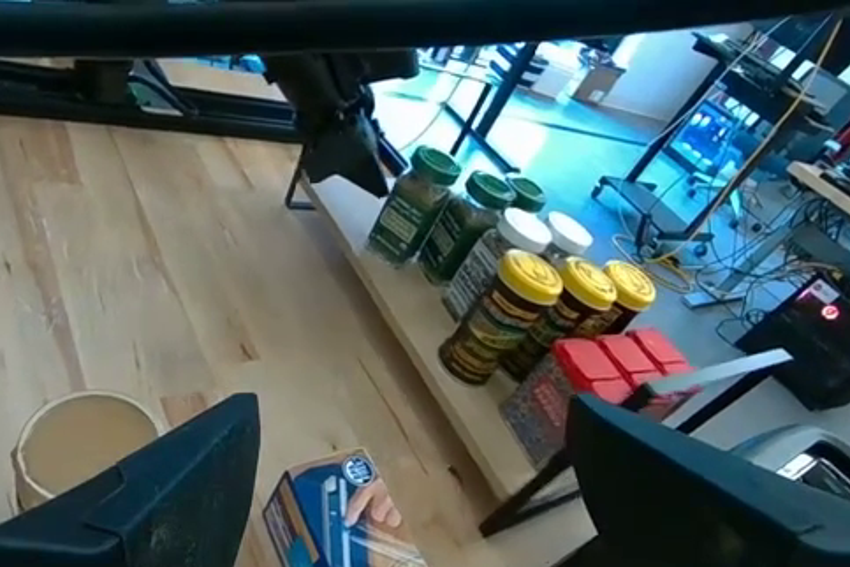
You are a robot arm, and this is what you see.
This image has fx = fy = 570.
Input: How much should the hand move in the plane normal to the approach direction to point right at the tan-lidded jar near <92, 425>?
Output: left 5.2 inches, down 3.0 inches
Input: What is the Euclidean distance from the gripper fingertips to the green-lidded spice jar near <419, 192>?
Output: about 16.4 inches
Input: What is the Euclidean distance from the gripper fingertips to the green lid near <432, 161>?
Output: about 16.7 inches
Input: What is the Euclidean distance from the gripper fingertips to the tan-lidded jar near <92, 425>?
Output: about 7.7 inches
